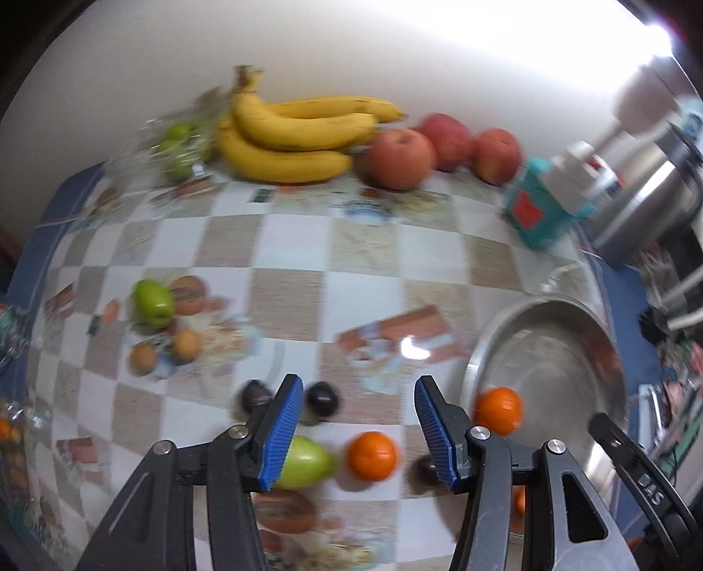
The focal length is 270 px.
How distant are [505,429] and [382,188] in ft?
0.862

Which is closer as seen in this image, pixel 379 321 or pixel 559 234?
pixel 379 321

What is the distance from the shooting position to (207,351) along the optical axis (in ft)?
0.651

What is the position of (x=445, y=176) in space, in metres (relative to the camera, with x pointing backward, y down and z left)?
(-0.299, -0.168, -0.113)

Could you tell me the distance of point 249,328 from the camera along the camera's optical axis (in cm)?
20.8

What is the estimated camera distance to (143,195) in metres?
0.260

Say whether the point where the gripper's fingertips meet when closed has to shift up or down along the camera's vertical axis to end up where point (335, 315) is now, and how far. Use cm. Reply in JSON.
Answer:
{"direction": "up", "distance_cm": 3.0}

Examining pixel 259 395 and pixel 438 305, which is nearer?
pixel 259 395

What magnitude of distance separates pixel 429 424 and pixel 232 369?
16.2 centimetres

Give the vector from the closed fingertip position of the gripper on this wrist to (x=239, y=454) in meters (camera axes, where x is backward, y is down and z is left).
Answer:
(0.063, 0.009, 0.035)

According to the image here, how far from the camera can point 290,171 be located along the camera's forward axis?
0.821ft

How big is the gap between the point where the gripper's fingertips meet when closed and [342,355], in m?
0.076

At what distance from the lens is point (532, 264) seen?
25.8 cm

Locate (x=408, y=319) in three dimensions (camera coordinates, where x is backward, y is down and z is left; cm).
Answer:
(-22.0, 0.9, -4.3)

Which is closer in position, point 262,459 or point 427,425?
point 262,459

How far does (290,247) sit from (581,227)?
1.413 ft

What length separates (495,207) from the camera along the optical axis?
0.287m

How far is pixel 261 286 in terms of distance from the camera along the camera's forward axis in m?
0.221

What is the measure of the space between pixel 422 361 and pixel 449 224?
0.490 feet

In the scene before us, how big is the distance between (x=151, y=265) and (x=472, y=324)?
0.323 meters

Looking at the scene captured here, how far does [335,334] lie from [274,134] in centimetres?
21.0

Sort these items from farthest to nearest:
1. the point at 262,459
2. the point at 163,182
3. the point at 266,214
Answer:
1. the point at 163,182
2. the point at 266,214
3. the point at 262,459

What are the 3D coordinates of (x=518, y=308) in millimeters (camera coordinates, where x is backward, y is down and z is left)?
(-197, 0, -135)

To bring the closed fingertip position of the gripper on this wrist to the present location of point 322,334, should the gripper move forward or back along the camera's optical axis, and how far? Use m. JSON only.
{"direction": "forward", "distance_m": 0.080}

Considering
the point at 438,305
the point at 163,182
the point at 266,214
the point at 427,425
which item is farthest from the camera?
the point at 163,182

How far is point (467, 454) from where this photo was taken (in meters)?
0.070

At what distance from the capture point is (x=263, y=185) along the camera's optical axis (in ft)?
0.874
